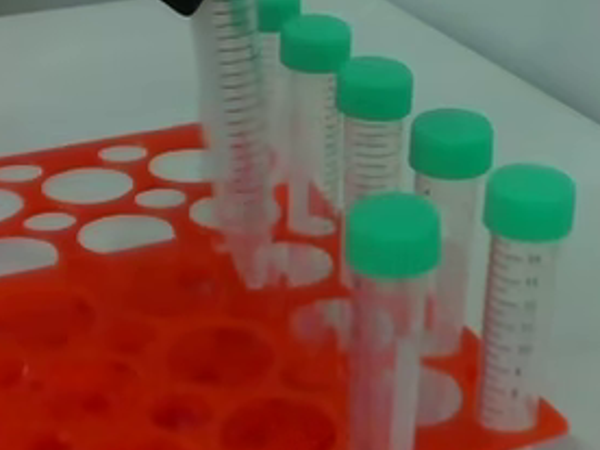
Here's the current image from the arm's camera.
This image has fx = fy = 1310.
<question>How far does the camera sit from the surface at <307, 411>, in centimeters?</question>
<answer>39.0 centimeters.</answer>
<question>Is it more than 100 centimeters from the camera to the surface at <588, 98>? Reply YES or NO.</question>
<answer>NO.</answer>
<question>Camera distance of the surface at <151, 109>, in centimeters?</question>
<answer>65.8 centimeters.</answer>
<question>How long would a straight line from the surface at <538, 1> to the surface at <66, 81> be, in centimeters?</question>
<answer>24.8 centimeters.</answer>
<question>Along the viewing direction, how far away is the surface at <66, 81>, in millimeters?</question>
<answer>684 millimeters.</answer>
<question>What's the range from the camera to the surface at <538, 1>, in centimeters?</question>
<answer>68.2 centimeters.</answer>
